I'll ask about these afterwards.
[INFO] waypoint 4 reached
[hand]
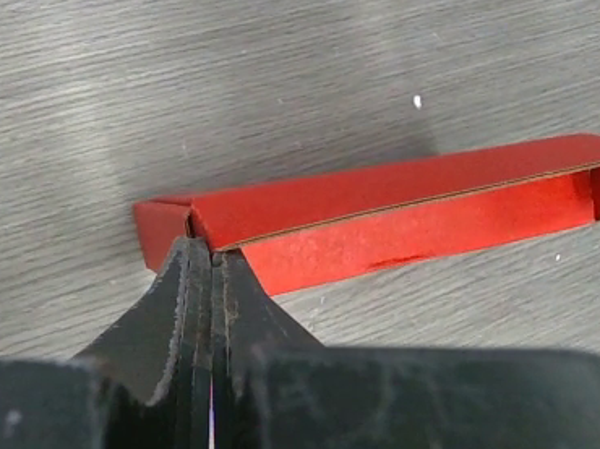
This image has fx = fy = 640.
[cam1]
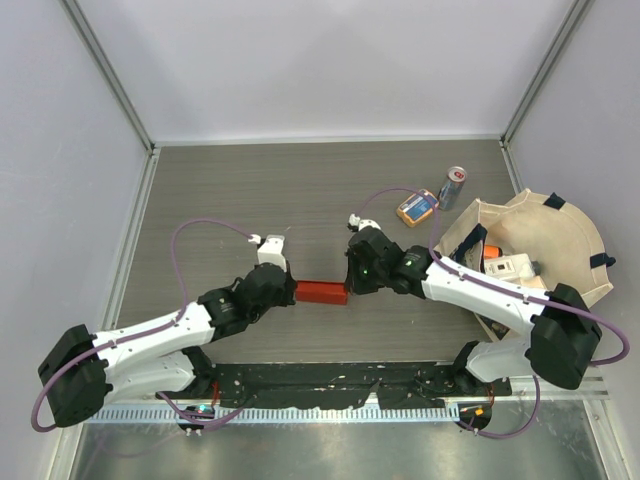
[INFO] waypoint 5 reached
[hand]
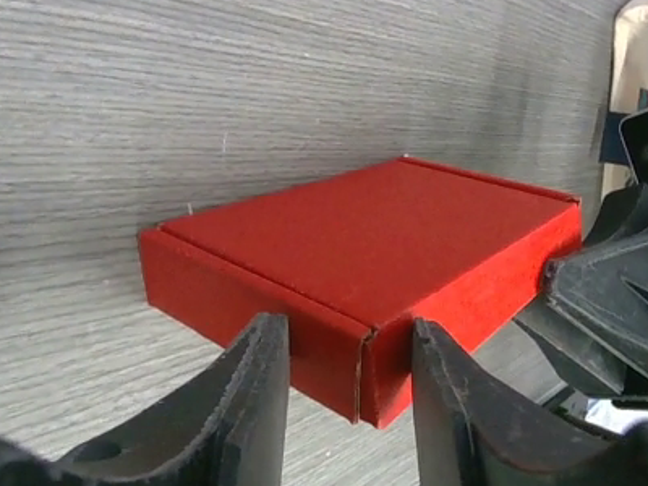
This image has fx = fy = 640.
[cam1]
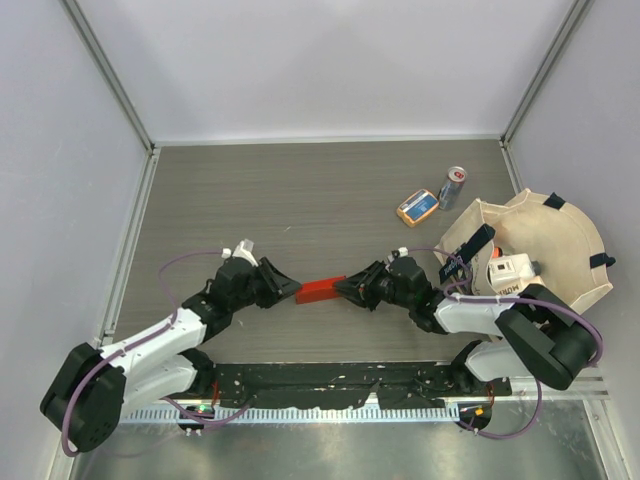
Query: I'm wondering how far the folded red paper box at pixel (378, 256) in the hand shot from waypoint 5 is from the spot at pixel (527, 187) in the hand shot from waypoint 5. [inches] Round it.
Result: That's roughly 4 in.
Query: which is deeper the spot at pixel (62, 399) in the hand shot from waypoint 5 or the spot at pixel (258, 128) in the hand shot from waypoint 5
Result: The spot at pixel (258, 128) in the hand shot from waypoint 5, it's more distant.
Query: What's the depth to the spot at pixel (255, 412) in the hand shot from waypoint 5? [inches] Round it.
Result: Looks like 3 in.
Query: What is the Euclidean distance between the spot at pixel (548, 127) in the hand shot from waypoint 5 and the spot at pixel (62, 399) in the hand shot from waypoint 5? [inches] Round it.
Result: Looks like 13 in.
